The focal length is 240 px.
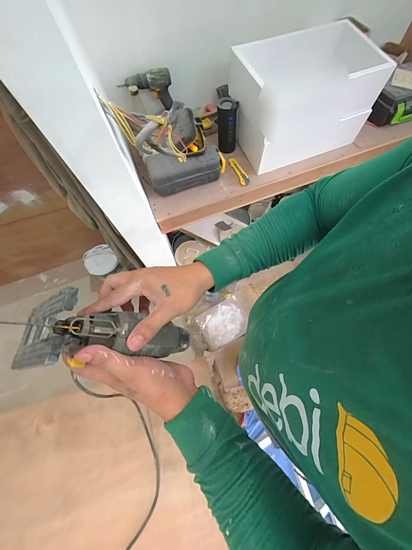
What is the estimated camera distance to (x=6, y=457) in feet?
2.353

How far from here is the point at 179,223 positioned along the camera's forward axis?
36.22 inches

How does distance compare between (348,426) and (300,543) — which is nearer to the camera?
(348,426)

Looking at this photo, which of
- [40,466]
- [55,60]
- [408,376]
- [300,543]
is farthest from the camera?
[40,466]

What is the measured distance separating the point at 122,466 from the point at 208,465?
553 mm

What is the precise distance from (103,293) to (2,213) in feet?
4.045

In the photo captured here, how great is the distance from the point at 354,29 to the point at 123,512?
1635mm

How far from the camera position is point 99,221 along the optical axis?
85.4cm

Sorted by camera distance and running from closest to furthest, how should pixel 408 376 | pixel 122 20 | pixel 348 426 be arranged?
pixel 408 376, pixel 348 426, pixel 122 20

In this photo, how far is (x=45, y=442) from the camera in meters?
0.721

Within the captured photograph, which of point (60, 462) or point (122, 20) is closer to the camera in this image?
point (60, 462)

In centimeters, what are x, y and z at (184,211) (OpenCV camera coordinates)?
(-7.2, -24.1, 87.0)

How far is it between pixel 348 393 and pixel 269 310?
18.3 cm

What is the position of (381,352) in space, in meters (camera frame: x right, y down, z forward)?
(0.144, 0.062, 0.184)

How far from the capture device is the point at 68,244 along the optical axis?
1.525 m

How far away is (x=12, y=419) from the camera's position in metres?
0.756

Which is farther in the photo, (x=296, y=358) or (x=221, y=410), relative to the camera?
(x=221, y=410)

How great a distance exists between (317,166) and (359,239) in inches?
32.92

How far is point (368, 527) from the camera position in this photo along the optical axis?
15.9 centimetres

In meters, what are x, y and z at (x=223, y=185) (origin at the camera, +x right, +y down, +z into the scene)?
(0.075, -0.350, 0.886)

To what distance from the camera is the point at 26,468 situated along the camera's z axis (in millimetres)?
702

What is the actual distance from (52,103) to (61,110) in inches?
0.59

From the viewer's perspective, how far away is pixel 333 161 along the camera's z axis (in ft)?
2.949
